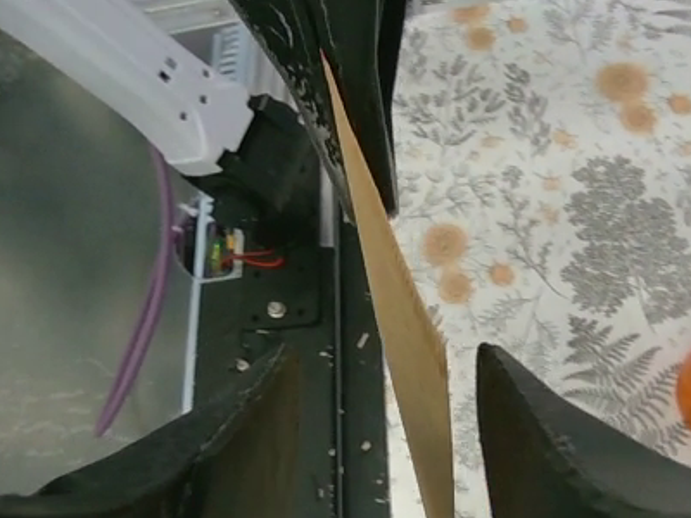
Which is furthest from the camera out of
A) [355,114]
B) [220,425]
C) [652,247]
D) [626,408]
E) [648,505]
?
[652,247]

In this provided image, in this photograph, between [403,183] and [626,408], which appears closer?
[626,408]

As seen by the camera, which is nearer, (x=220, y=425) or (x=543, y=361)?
(x=220, y=425)

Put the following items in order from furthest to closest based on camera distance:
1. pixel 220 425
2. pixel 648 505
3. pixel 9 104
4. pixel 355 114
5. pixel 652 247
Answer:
pixel 9 104, pixel 652 247, pixel 355 114, pixel 220 425, pixel 648 505

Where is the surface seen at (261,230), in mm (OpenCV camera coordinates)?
(-69, -23, 569)

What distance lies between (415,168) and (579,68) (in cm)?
17.8

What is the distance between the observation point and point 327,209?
2.003 feet

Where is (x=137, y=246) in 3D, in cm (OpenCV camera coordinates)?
(-19.4, -1.2, 64.9)

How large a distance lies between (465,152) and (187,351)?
30.0cm

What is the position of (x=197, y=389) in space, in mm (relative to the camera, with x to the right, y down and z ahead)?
(-123, 109, 572)

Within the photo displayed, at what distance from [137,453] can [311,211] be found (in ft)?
1.662

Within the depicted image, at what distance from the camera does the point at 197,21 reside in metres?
0.753

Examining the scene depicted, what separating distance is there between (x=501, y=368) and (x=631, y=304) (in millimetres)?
435

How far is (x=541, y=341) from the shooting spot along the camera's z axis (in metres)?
0.518

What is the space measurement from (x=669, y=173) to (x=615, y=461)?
0.534 metres

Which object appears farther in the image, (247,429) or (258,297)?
(258,297)

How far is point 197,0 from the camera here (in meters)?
0.766

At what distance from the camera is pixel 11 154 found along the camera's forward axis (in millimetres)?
739

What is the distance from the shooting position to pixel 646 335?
19.62 inches

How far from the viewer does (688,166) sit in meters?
0.545

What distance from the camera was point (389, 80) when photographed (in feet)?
0.562

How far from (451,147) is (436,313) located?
0.522 feet

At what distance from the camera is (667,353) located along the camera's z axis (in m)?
0.490
